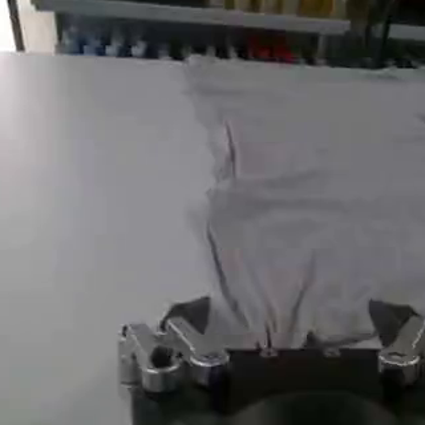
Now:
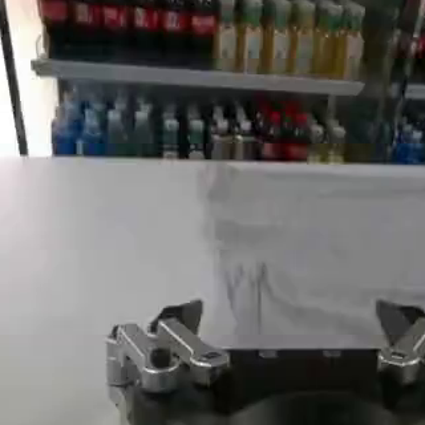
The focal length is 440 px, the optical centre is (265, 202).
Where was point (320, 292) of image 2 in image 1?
[274, 141]
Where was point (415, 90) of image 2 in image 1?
[398, 30]
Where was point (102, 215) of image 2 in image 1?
[102, 91]
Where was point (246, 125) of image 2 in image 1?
[237, 58]
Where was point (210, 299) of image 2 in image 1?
[186, 140]
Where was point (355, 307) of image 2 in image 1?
[300, 150]
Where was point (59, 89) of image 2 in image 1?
[57, 27]
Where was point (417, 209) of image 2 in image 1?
[369, 99]
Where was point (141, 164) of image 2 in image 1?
[135, 62]
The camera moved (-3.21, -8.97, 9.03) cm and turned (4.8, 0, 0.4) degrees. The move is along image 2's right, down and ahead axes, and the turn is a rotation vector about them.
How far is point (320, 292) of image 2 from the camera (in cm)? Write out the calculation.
Match in image 1: (274, 141)
Lens distortion: small
Corrected for the turn = (274, 141) rotated by (-4.8, 0, -0.4) degrees = (274, 178)
Disparity in y = 178 − 292 = -114 px
Pixels from centre = 178 − 202 = -24 px
Depth = (focal length × move down − pixels from centre × move ahead) / disparity = (440 × (-8.97) − (-24) × 9.03) / (-114) = (-3946.8 − (-216.72)) / (-114) = -3730.08 / (-114) = 32.7 cm
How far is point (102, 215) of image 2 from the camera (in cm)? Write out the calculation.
Match in image 1: (102, 91)
Lens distortion: small
Corrected for the turn = (102, 91) rotated by (-4.8, 0, -0.4) degrees = (104, 131)
Disparity in y = 131 − 215 = -84 px
Pixels from centre = 131 − 202 = -71 px
Depth = (focal length × move down − pixels from centre × move ahead) / disparity = (440 × (-8.97) − (-71) × 9.03) / (-84) = (-3946.8 − (-641.13)) / (-84) = -3305.67 / (-84) = 39.4 cm
